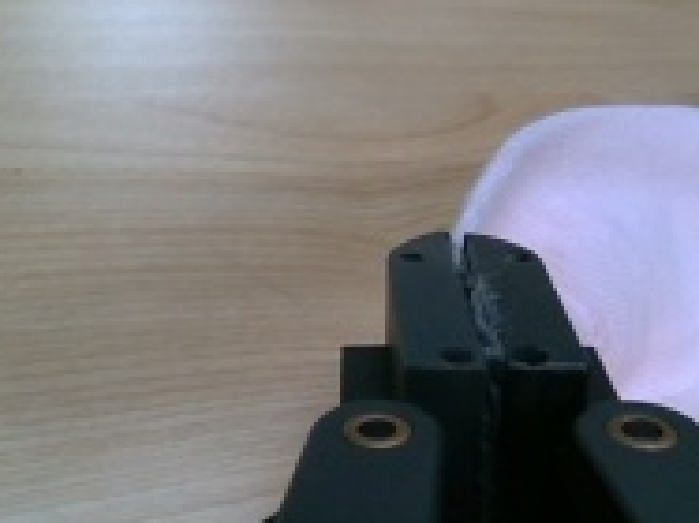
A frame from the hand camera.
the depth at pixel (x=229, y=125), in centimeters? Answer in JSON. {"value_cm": 19.8}
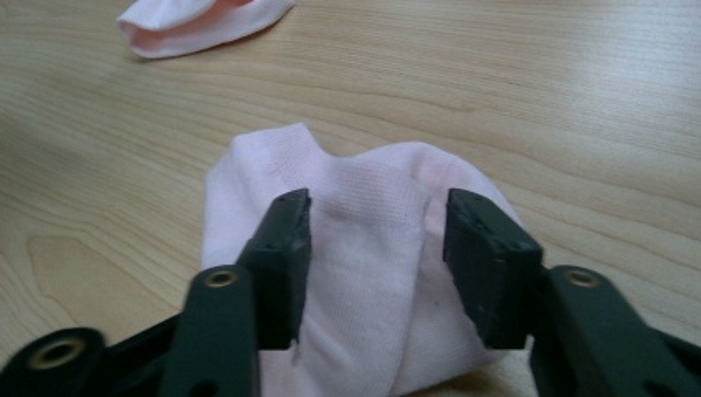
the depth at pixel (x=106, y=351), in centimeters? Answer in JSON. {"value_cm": 5.5}
